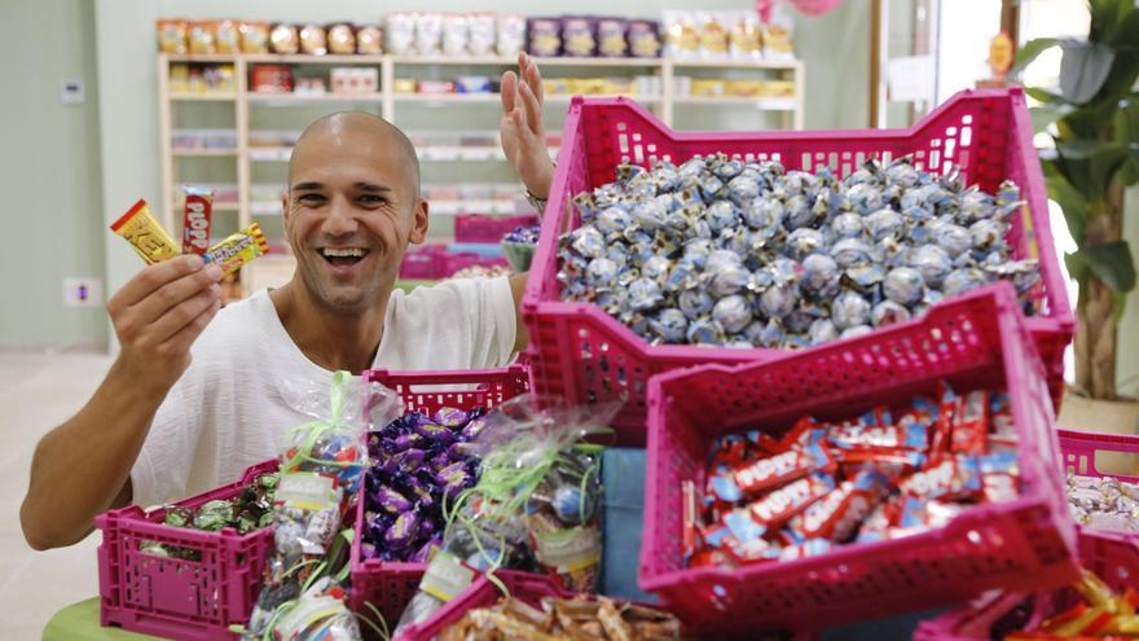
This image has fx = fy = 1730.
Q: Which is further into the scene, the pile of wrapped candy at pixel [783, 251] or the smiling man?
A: smiling man
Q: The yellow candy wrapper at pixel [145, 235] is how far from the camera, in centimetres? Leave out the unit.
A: 153
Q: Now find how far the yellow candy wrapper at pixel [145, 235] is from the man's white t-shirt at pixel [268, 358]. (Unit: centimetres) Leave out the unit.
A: 36
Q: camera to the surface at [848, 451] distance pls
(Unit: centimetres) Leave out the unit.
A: 132
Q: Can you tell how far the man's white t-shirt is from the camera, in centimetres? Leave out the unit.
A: 187
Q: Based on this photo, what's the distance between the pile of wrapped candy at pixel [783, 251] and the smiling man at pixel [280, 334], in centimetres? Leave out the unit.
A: 66
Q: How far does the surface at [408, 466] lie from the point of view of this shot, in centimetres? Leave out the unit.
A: 150
